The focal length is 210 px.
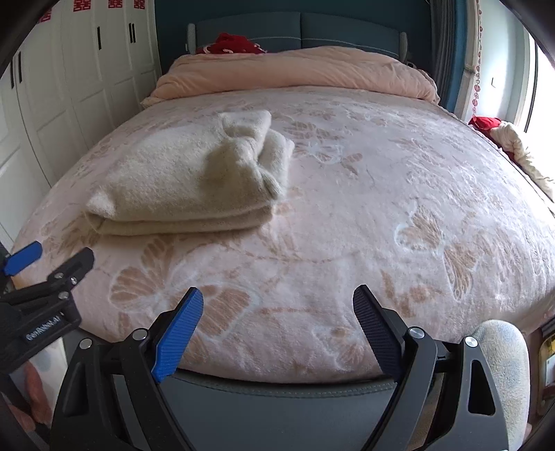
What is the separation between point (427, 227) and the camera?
0.690ft

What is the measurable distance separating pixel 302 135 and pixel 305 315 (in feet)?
1.138

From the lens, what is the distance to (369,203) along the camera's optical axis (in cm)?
24.1

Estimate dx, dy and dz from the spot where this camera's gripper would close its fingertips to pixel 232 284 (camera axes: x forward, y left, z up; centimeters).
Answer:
(4.7, 3.8, -0.6)

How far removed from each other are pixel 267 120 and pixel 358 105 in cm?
52.4

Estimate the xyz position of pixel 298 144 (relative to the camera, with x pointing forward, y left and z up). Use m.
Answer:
(0.357, -0.038, 0.157)

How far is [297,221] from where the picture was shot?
223 mm

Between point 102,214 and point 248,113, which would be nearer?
point 102,214

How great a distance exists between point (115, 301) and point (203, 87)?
98.8 cm

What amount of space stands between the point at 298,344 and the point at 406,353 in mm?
97

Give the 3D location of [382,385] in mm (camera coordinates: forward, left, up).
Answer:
(122, -82, -119)

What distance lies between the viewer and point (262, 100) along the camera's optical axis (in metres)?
0.621

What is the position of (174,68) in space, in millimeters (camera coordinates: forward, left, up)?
(884, 608, 983)

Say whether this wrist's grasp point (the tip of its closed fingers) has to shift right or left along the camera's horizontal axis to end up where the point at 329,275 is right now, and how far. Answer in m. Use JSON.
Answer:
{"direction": "right", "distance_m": 0.044}

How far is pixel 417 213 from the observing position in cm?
22.6

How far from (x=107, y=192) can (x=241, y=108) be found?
496mm

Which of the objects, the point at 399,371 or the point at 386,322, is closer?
the point at 399,371

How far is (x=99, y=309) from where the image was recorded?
0.157 m

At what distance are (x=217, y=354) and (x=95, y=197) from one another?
221 mm

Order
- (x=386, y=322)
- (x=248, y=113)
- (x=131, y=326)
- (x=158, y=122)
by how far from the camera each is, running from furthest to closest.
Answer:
(x=158, y=122), (x=248, y=113), (x=131, y=326), (x=386, y=322)

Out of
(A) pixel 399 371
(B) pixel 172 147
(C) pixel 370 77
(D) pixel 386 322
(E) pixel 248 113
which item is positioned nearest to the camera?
(A) pixel 399 371

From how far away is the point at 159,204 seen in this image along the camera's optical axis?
0.183 metres

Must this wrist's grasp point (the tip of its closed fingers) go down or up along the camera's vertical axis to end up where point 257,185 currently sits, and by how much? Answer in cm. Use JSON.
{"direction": "up", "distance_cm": 7.4}

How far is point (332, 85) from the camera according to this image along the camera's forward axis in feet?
2.766

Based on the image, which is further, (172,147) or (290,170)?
(290,170)

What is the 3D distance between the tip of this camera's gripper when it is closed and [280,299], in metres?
0.042

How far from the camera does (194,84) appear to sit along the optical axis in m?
0.776
